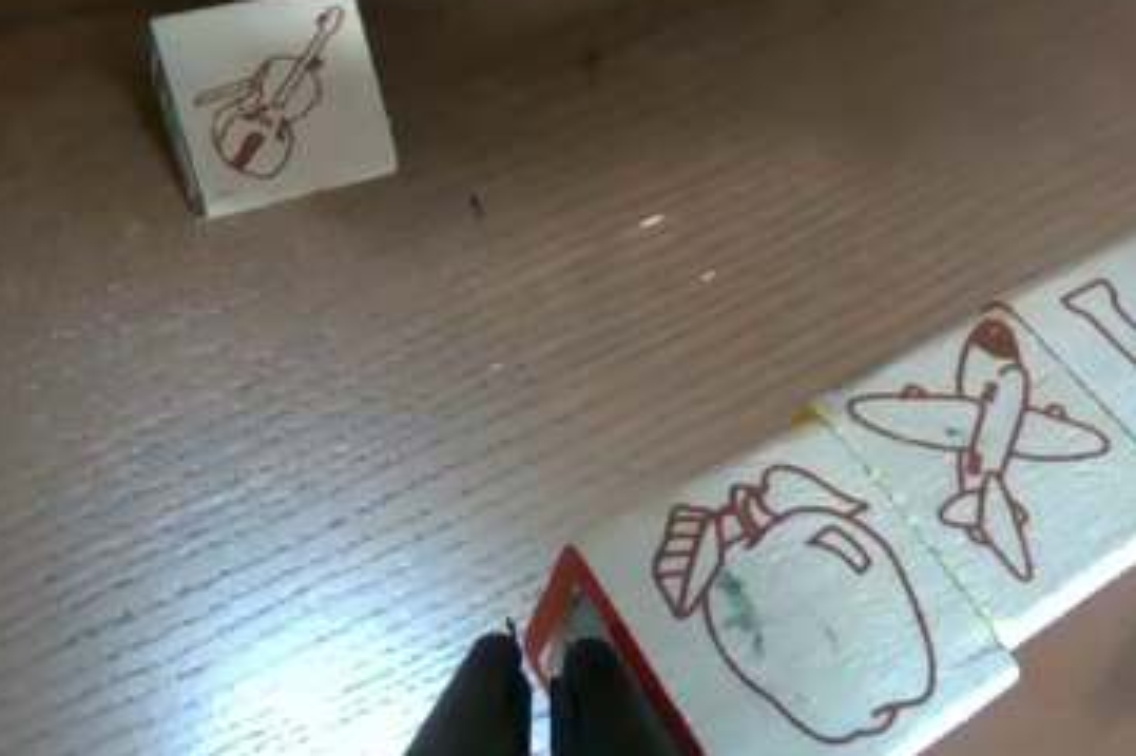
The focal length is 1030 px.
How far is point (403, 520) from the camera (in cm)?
19.8
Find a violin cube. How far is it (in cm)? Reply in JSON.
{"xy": [261, 61], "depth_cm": 15.2}
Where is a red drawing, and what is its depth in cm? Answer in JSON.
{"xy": [786, 574], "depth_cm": 9.1}
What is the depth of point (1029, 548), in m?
0.096
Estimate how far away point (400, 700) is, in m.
0.200
